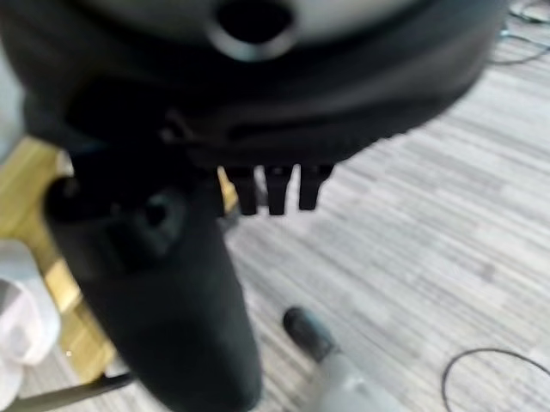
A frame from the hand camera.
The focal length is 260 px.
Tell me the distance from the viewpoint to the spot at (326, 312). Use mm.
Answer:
Around 527 millimeters.
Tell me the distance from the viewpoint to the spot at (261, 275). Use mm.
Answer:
Around 587 millimeters.
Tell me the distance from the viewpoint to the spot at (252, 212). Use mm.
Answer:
Around 138 millimeters.
